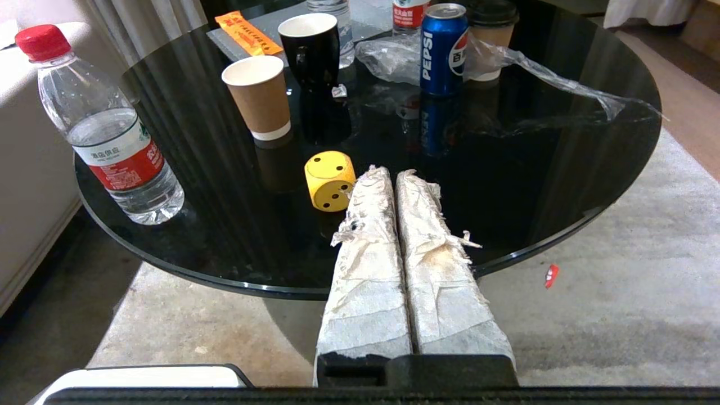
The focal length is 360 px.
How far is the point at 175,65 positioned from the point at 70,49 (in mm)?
476

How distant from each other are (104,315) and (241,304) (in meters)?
0.327

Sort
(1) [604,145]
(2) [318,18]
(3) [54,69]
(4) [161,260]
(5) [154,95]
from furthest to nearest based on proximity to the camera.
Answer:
(5) [154,95], (2) [318,18], (1) [604,145], (4) [161,260], (3) [54,69]

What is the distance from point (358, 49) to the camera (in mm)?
586

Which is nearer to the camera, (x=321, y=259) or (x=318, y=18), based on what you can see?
(x=321, y=259)

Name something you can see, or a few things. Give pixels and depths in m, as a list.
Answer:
- round black table (562, 185): 0.404 m
- yellow die (330, 180): 0.369 m

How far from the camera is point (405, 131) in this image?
1.637 feet

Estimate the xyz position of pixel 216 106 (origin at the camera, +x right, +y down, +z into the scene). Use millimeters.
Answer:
(-240, -165, 601)

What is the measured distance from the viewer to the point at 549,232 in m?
0.361

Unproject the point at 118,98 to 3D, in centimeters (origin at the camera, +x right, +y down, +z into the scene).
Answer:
(-22.6, -10.0, 33.6)

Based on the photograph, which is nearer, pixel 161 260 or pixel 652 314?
pixel 161 260

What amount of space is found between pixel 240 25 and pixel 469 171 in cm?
65.9

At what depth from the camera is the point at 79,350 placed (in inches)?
30.96

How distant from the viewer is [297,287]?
341 mm

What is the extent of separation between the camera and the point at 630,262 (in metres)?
0.798

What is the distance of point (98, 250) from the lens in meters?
0.983

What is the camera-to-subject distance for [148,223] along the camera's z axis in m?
0.414

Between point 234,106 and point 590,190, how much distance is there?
52.4 cm
